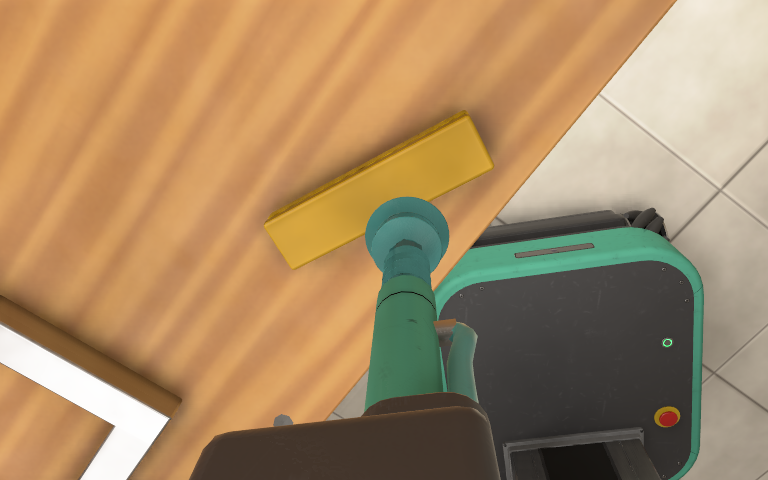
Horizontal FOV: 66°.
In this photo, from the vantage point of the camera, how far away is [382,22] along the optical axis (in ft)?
0.866

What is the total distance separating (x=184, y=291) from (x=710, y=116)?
117.6 cm

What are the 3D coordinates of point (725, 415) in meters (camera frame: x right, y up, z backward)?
(0.826, -0.425, -1.431)

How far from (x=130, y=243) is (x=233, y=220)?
0.188ft

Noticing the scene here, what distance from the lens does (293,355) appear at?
1.081ft

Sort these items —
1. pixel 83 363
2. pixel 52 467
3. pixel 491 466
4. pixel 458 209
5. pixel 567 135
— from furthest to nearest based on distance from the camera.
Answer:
pixel 567 135
pixel 52 467
pixel 83 363
pixel 458 209
pixel 491 466

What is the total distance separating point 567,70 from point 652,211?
1022 millimetres

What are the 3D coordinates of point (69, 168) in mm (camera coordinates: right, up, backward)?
(-157, 36, -295)

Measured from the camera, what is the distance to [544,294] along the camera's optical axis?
104.6 cm

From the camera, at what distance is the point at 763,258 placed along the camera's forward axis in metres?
1.280

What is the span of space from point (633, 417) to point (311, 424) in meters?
1.217

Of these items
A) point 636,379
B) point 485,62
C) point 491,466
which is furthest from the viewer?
point 636,379

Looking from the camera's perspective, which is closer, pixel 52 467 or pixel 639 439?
pixel 52 467

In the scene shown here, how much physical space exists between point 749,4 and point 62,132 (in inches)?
48.30

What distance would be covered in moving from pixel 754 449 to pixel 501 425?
2.531 feet

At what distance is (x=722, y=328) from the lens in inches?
52.99

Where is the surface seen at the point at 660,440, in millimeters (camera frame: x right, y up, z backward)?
(537, -390, -1149)

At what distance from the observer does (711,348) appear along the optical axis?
1.366 metres

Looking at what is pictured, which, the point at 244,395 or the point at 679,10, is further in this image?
the point at 679,10

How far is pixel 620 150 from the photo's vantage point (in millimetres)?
1208

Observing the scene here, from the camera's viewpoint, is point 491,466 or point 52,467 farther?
point 52,467

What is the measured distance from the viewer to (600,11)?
0.848 feet

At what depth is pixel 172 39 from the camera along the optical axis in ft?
0.887
